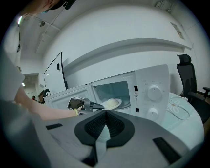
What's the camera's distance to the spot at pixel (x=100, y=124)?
7.9 cm, roughly.
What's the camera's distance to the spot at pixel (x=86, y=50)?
66.1 cm, roughly.
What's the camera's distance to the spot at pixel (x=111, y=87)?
57.0 cm, roughly.
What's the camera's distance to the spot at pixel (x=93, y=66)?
82.3 cm, roughly.
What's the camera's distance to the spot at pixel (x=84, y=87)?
35.7 cm, roughly.
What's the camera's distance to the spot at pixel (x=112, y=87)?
57.1 cm, roughly.
